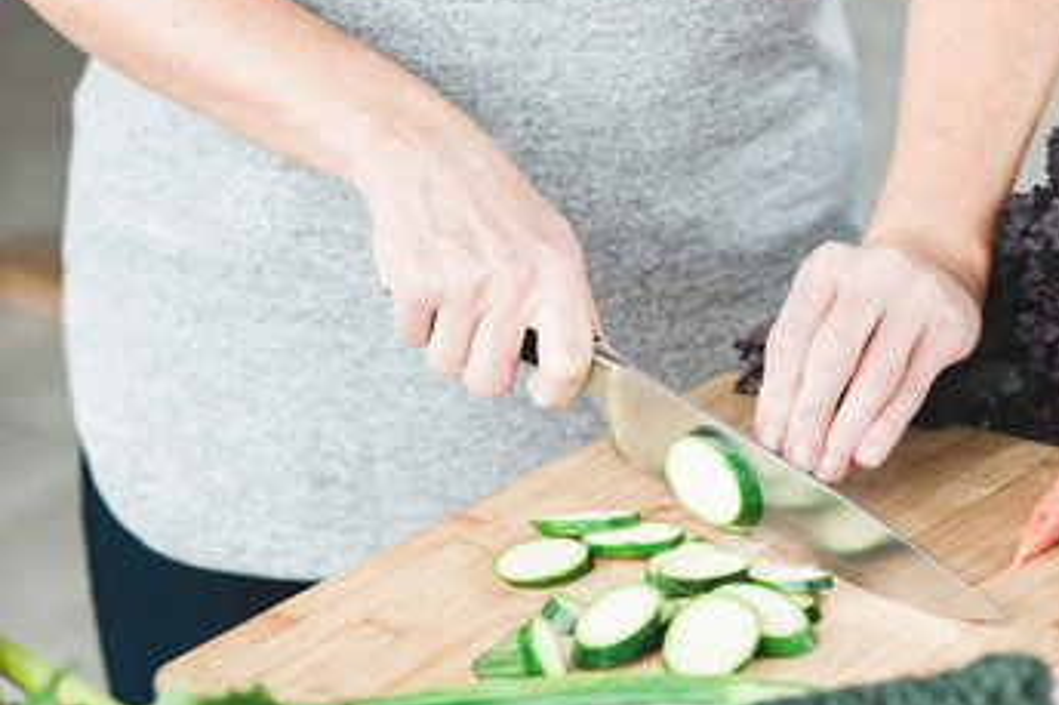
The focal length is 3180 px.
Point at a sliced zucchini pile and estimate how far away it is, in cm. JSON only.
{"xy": [669, 589], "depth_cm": 144.9}
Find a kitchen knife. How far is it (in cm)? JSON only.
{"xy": [783, 494], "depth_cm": 146.1}
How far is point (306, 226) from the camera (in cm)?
162.2
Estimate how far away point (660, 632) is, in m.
1.419
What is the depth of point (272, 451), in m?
1.666
